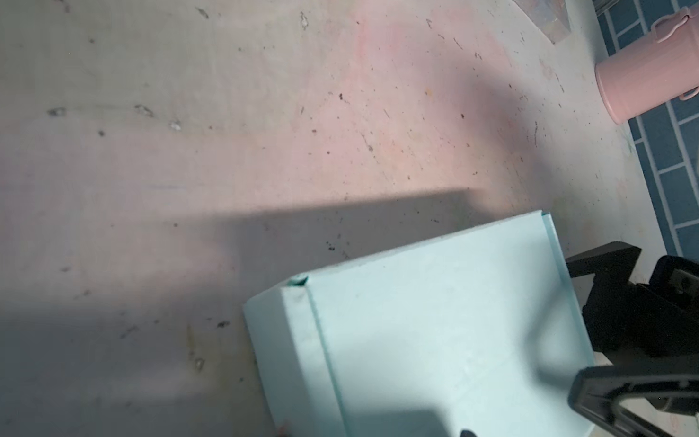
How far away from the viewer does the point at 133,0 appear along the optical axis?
0.126 metres

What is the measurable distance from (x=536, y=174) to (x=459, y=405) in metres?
0.236

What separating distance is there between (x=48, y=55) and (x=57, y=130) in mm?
22

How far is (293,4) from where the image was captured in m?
0.167

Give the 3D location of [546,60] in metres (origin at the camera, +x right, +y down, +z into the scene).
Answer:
(0.220, -0.160, 0.363)

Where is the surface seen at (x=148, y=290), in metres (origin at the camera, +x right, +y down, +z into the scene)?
(-0.059, 0.021, 0.097)

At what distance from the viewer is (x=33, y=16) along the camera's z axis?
0.353ft

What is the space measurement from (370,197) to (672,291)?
18.0cm

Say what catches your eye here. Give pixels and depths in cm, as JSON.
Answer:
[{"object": "top panel", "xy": [445, 346], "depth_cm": 9.9}]

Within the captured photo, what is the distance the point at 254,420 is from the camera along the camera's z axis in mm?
99

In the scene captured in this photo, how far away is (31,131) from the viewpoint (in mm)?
97

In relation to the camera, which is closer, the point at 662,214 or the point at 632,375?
the point at 632,375

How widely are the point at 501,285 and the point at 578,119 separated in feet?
1.170

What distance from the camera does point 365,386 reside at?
80 mm

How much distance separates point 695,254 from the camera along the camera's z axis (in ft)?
1.620

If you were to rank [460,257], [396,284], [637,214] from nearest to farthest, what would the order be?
[396,284] < [460,257] < [637,214]

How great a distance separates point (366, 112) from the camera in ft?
0.570

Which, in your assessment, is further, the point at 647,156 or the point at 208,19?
the point at 647,156
